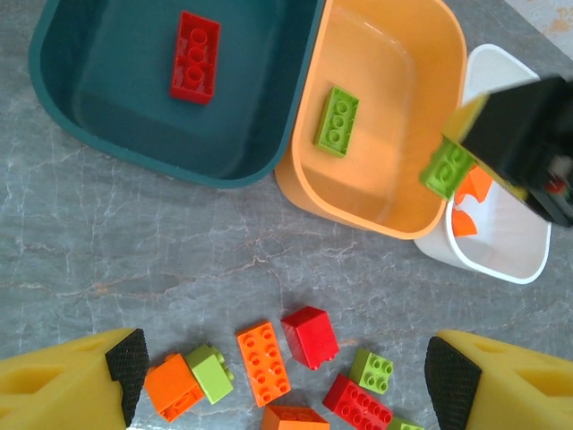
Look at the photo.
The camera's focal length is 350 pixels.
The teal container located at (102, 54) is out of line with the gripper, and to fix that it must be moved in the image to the right.
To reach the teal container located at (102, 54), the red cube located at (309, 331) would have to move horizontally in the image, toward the left.
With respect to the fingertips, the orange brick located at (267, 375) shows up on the left side of the frame.
